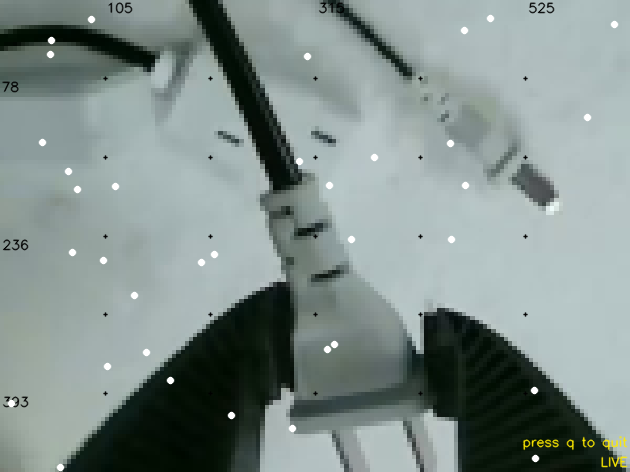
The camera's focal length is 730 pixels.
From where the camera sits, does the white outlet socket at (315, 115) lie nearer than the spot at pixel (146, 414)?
No
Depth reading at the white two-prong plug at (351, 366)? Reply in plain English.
From the lens, the white two-prong plug at (351, 366) is about 4.9 in away.
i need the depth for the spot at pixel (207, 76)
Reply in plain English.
The scene depth at the spot at pixel (207, 76) is 7.5 in.
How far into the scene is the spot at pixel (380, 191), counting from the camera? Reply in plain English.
The depth of the spot at pixel (380, 191) is 8.6 in.
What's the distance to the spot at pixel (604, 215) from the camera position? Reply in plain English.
By my estimate, the spot at pixel (604, 215) is 8.7 in from the camera.
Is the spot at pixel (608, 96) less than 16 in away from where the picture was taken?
Yes
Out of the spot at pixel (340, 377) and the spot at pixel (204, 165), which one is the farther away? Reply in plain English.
When the spot at pixel (340, 377) and the spot at pixel (204, 165) are compared by camera distance, the farther is the spot at pixel (204, 165).
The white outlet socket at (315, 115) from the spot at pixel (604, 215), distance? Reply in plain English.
A straight line from the white outlet socket at (315, 115) to the spot at pixel (604, 215) would be 3.8 in long.
